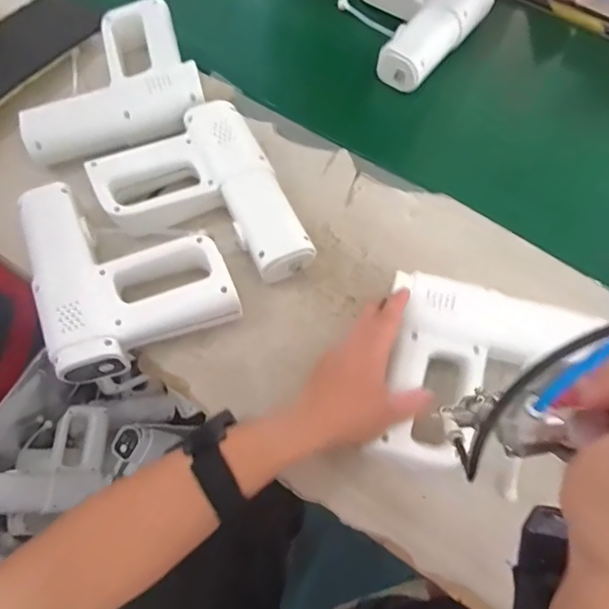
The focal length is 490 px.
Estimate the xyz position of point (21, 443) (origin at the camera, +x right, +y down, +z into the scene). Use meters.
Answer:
(-0.520, 0.257, 0.877)

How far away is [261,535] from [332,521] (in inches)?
21.87

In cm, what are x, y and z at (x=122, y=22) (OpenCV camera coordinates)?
(-22.9, -35.5, 60.8)

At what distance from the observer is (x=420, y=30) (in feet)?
2.10

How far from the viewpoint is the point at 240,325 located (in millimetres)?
510

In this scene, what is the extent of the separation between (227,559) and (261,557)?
4.3cm

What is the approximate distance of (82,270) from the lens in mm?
468

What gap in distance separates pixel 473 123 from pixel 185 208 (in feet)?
1.80

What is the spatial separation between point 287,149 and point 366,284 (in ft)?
0.65

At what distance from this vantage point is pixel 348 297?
52.9 cm

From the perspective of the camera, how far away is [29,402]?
887 millimetres

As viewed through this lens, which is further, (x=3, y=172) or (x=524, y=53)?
(x=524, y=53)

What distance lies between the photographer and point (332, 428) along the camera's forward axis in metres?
0.41

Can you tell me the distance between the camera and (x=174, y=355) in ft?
1.61

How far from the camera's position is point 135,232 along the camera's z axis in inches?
21.00

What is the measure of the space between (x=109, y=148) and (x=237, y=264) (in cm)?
20.4

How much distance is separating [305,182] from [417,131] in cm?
36.3

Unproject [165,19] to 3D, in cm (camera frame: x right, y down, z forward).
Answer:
(-17.5, -35.9, 61.3)

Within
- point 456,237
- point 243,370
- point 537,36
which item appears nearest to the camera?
point 243,370

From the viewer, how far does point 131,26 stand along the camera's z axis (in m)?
0.62

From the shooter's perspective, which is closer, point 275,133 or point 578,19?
point 275,133

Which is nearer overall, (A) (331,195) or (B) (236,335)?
(B) (236,335)

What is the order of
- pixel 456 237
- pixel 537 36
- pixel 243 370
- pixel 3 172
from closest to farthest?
pixel 243 370, pixel 456 237, pixel 3 172, pixel 537 36
